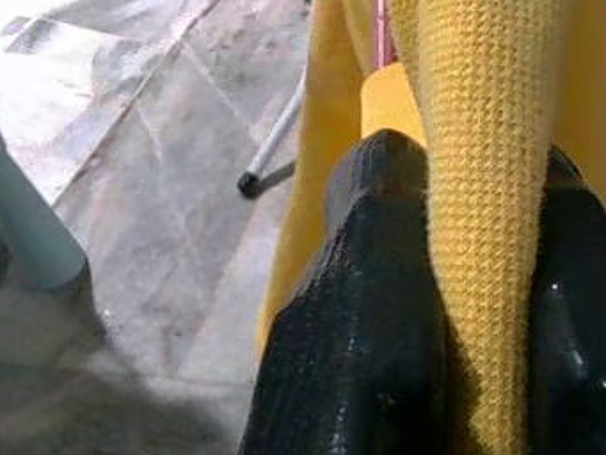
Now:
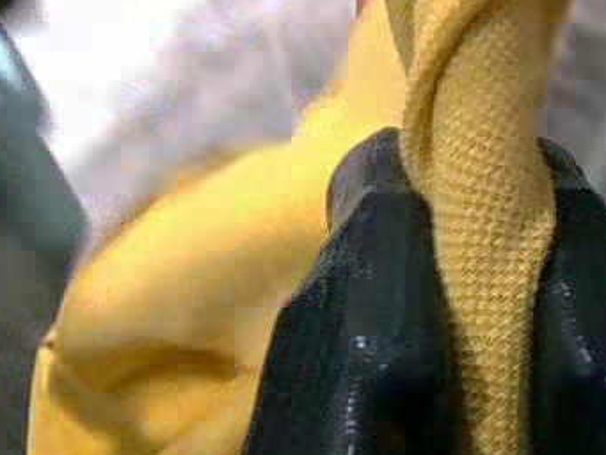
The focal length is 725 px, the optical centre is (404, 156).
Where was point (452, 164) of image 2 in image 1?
moved
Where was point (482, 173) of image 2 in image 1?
moved
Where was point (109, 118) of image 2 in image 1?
[65, 163]
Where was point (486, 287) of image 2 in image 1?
moved
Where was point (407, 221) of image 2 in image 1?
on the gripper
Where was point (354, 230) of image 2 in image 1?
on the gripper
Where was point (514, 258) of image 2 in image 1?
moved
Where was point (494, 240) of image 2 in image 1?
moved
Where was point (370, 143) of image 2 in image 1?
on the gripper
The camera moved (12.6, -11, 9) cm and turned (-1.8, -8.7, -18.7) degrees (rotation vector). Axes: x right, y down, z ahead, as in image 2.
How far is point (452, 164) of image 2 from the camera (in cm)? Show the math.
Match in image 1: it moved, so can't triangulate
Depth ~ 6.3 cm
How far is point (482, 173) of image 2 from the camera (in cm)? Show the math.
Match in image 1: it moved, so can't triangulate
Depth ~ 6.2 cm
